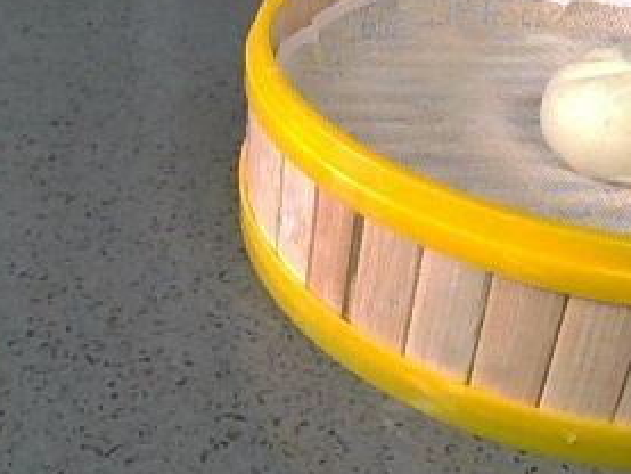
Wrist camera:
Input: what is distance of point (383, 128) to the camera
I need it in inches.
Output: 12.4 in
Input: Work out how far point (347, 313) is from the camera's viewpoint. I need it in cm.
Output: 25.3 cm
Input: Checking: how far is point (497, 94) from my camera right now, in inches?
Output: 13.5 in
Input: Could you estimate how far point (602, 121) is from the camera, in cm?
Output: 28.8 cm
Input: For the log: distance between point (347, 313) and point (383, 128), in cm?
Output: 8.7 cm
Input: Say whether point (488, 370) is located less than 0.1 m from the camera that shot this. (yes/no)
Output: no
